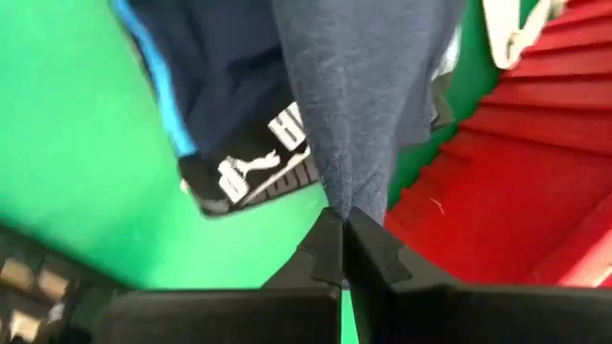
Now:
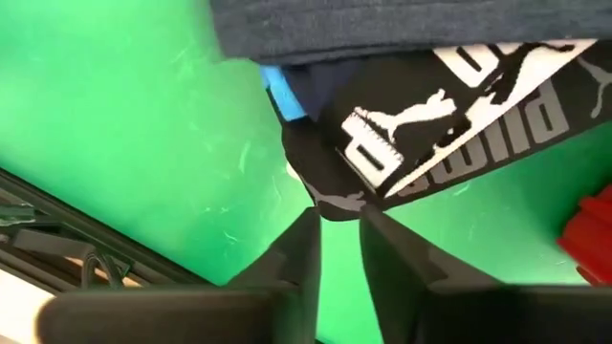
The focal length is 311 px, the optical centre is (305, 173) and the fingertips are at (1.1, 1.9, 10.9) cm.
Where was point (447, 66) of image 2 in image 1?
[276, 137]
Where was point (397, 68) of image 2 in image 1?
[250, 134]
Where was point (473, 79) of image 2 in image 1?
[291, 145]
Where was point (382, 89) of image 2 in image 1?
[242, 145]
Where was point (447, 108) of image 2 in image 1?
[275, 161]
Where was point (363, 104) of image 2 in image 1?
[232, 154]
